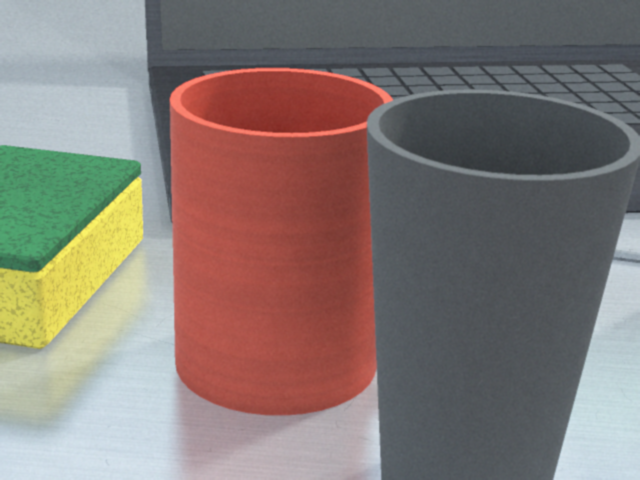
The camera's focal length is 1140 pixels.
Compute the depth of the cup seen at 488,274 in camera coordinates. Round it. -> 27 cm
Is pixel 47,338 at a shallower depth than the mug seen at 273,239? Write 1 for yes and 0 for no. -> 0
I'd like the distance from the camera to pixel 106,305. Round it. -> 42 cm
Quick one: depth of pixel 113,241? Round it. -> 44 cm
is pixel 508,385 more distant from the lens than pixel 250,150
Write 1 for yes and 0 for no. -> 0
